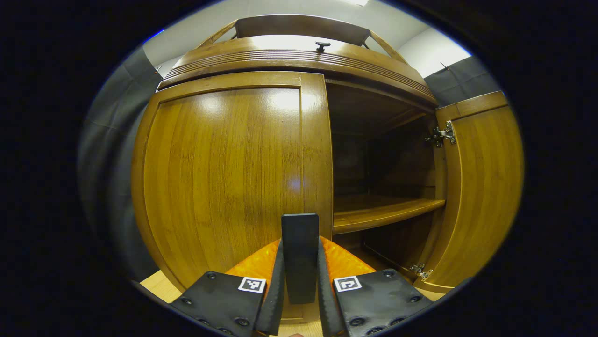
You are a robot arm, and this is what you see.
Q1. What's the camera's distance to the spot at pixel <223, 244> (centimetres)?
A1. Close to 9.7 centimeters.

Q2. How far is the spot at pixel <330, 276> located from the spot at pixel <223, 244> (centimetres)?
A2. Roughly 8.6 centimeters.

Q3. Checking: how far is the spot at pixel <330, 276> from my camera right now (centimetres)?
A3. About 6.6 centimeters.

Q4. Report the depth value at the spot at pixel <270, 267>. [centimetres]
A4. Its depth is about 7.8 centimeters.

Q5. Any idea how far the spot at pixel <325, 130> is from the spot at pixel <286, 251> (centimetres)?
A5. Around 11.3 centimeters.

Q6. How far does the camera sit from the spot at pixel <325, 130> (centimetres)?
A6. It's roughly 11.7 centimeters from the lens.

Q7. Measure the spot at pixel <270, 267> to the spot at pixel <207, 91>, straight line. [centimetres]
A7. Somewhere around 17.6 centimeters.

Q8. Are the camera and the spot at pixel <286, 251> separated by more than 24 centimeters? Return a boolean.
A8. false

